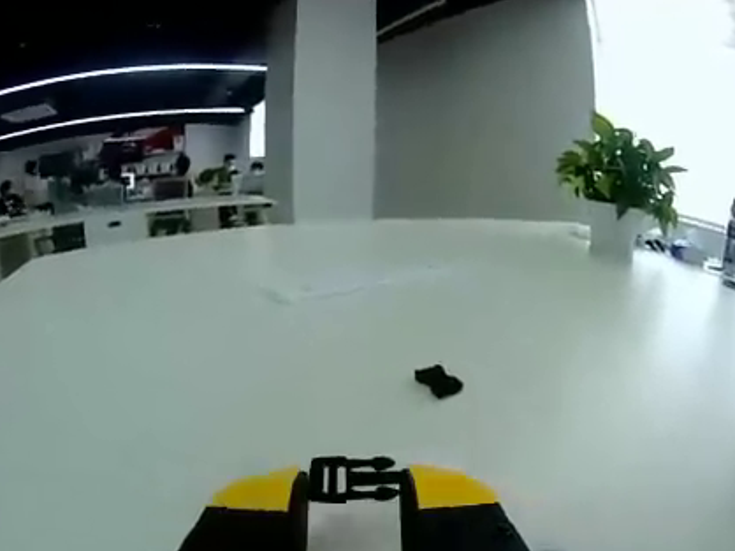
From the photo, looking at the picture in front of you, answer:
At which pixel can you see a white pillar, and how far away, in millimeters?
(324, 101), 2582 millimeters

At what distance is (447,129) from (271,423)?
3155 millimetres

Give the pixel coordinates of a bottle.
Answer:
(732, 235)

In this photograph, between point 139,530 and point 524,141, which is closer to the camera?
point 139,530

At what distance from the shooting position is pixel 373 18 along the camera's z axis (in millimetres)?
2624

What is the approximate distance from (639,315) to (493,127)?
8.515 feet

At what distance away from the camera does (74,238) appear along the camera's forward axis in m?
1.847

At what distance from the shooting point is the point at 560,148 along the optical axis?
2.196 meters

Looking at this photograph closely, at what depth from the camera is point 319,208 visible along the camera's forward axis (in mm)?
2748

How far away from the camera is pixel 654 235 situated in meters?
1.062

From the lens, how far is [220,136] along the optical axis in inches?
185.79

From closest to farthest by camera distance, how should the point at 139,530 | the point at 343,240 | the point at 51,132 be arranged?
the point at 139,530, the point at 343,240, the point at 51,132

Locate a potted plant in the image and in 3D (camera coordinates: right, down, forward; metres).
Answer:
[619, 175], at (0.641, -0.262, 0.764)

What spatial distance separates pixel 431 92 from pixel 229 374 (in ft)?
10.957

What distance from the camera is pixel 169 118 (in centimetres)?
431.3

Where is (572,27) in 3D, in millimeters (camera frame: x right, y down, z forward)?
(1451, -1744, 1884)

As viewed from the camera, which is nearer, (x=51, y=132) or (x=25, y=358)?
(x=25, y=358)

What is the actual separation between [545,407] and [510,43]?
298.2 cm

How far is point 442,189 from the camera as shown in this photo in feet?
10.160

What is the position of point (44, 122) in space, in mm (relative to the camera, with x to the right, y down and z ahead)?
(-4260, -2187, 3285)

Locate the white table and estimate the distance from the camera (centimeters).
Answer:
(95, 419), 16.1 centimeters
